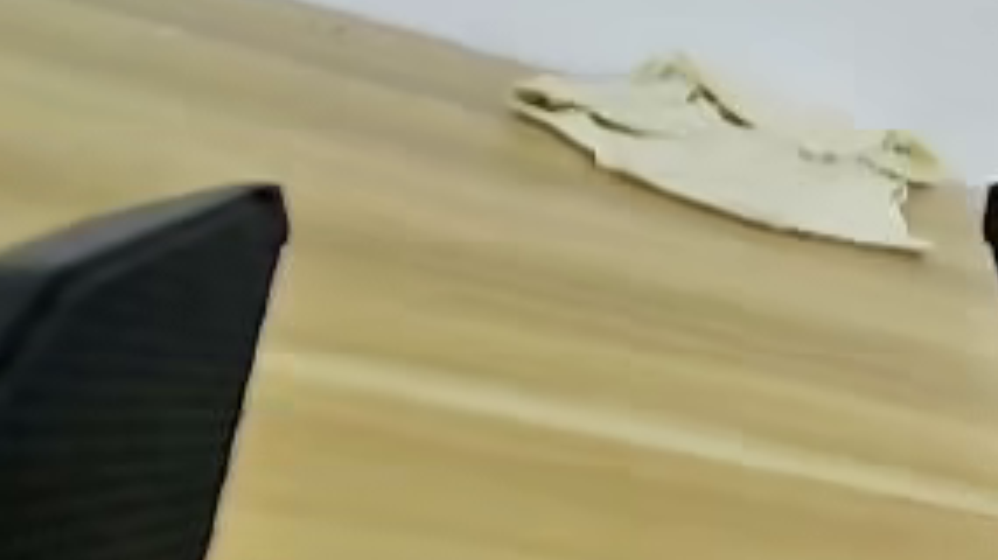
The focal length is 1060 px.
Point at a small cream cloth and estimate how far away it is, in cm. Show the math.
Pixel: (677, 127)
Opposite edges: (540, 77), (900, 203)
Size in the image = √((900 - 540)² + (203 - 77)²) = 381 px
True size ≈ 21.0 cm
Depth = focal length · true size / size in the image = 1060 · 21.0 / 381 = 58.4 cm
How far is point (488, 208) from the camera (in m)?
0.419
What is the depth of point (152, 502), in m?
0.078
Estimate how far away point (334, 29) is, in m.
0.568
